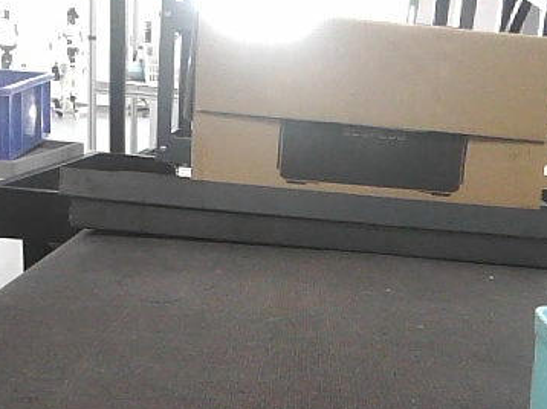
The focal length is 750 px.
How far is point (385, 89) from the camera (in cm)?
93.8
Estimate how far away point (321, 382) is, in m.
0.58
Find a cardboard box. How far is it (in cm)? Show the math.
Position in the image: (365, 106)
Endpoints: (367, 193), (382, 22)
Size in pixels = √((382 - 367)² + (193 - 22)²) = 172 px
Real size ≈ 20.9 cm
Distance = focal length · real size / size in pixels = 750 · 20.9 / 172 = 91.1 cm
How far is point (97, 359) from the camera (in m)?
0.59
